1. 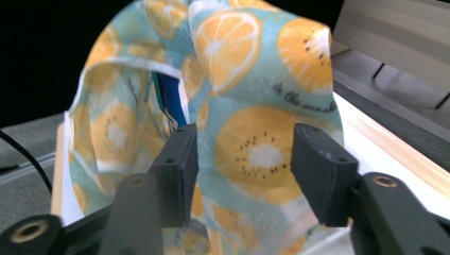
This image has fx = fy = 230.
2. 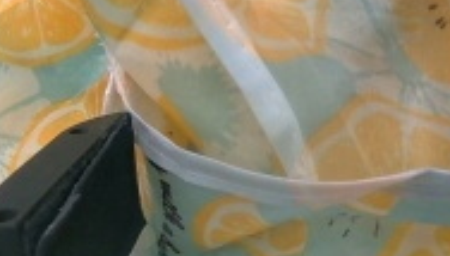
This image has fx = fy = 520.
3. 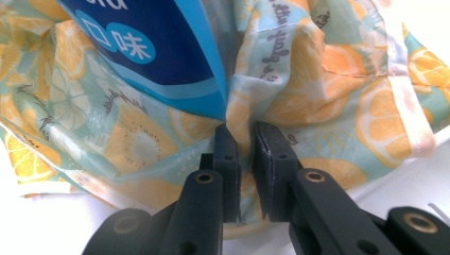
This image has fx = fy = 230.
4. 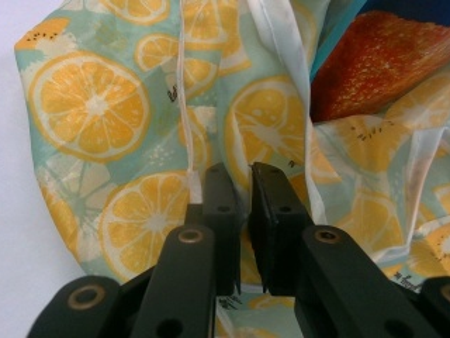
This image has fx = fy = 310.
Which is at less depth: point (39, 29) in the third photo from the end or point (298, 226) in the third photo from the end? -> point (298, 226) in the third photo from the end
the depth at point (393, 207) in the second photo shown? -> Depth: 8.9 centimetres.
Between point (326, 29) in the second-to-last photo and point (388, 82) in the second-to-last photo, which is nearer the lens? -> Going with point (388, 82) in the second-to-last photo.
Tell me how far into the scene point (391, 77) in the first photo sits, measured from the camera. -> Somewhere near 168.0 centimetres.
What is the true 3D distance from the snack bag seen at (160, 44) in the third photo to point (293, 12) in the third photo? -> I'd say 5.4 centimetres.
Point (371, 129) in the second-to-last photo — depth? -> 10.5 centimetres.
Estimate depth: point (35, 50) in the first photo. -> Its depth is about 101.4 centimetres.
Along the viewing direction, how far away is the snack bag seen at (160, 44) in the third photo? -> It's about 9.6 centimetres away.
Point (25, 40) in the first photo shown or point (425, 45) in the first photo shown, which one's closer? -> Point (25, 40) in the first photo shown is closer.
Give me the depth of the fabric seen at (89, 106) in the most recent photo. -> 13.1 centimetres from the camera.
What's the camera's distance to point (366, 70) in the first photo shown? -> Roughly 175.5 centimetres from the viewpoint.
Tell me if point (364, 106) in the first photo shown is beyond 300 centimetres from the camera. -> No.
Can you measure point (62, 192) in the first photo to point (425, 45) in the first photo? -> My estimate is 160.0 centimetres.
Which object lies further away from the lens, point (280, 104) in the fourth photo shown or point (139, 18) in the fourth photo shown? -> Point (139, 18) in the fourth photo shown, by depth.
